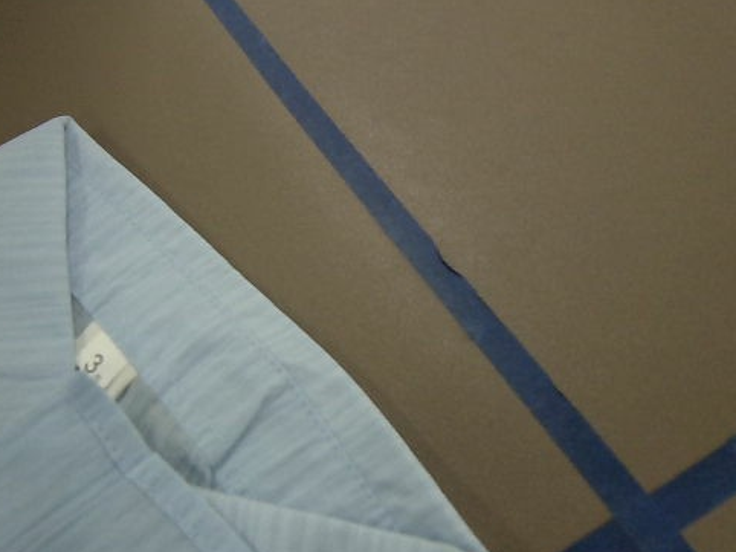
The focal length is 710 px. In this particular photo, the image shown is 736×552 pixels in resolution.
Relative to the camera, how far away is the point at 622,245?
0.676 feet

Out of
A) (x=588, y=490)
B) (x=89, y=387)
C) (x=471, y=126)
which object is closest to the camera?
(x=588, y=490)

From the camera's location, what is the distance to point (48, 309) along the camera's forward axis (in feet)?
0.696

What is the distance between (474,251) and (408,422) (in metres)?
0.055

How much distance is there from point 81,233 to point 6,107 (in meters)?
0.075

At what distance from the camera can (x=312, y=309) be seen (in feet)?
0.670

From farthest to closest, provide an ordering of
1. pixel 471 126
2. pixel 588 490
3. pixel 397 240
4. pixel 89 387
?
pixel 471 126, pixel 397 240, pixel 89 387, pixel 588 490

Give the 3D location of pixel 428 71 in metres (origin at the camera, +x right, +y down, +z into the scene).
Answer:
(0.021, -0.072, 0.249)

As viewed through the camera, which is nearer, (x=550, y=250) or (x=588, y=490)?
(x=588, y=490)

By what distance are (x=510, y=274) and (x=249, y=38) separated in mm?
140

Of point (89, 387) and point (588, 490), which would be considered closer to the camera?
point (588, 490)

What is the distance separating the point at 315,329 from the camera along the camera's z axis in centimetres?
20.1

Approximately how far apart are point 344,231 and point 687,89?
0.121 meters

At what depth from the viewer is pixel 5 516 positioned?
17.8 cm

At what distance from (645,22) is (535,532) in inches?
7.08

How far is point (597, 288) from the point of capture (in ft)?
0.655

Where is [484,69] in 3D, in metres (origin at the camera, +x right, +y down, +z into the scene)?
(0.040, -0.072, 0.247)

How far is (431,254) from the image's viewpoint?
21.0cm

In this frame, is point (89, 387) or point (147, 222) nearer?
point (89, 387)

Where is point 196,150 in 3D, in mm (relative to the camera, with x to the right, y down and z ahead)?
(-59, -43, 241)

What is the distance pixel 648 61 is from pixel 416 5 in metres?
0.086

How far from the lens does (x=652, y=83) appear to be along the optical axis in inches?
9.32

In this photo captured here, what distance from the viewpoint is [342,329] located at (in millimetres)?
200
